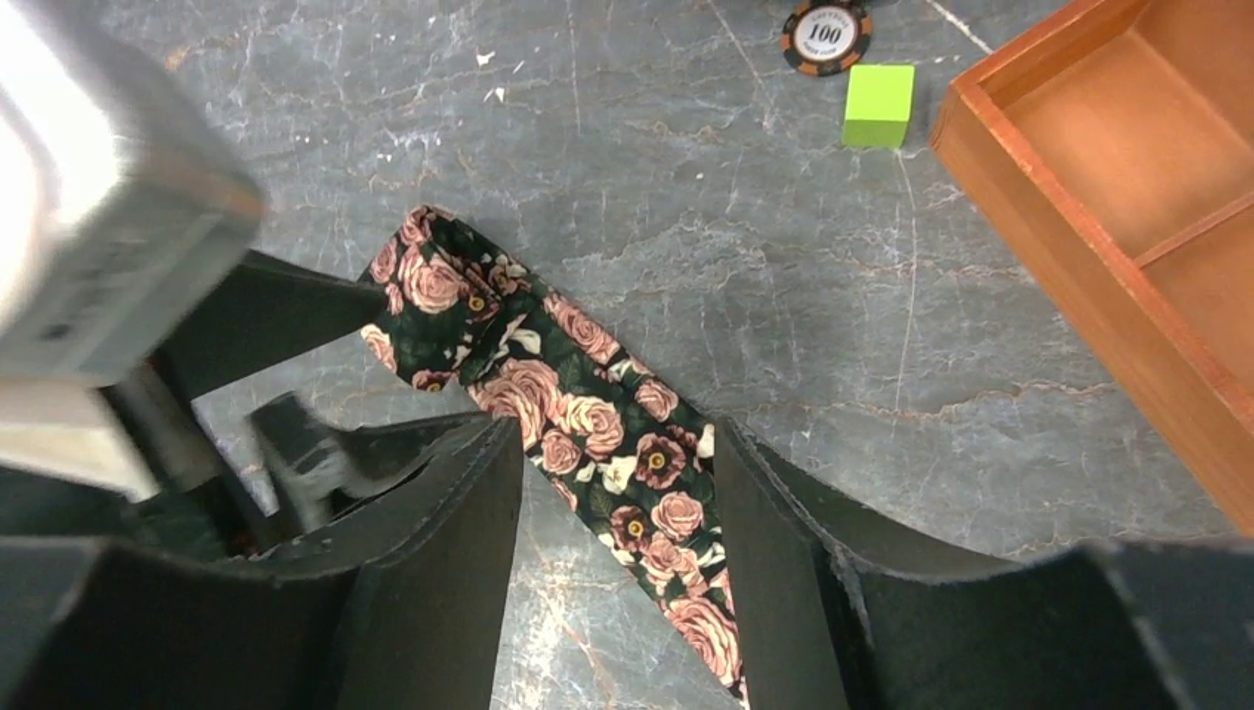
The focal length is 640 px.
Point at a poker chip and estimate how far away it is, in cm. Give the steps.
Position in the image: (824, 40)
Endpoints: (781, 38), (870, 38)
Apparent size = 870 − 781 = 89 px
True size ≈ 3.9 cm
Depth = focal length × true size / apparent size = 640 × 3.9 / 89 = 28.0 cm
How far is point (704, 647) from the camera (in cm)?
26.1
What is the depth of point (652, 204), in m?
0.306
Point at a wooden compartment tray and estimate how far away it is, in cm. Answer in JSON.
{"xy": [1095, 129], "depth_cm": 25.5}
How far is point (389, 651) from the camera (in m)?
0.065
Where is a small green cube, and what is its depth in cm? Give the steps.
Position in the image: (882, 82)
Endpoints: (874, 146), (882, 65)
Apparent size = √((882 − 874)² + (146 − 65)²) = 81 px
True size ≈ 3.2 cm
Depth = focal length × true size / apparent size = 640 × 3.2 / 81 = 25.3 cm
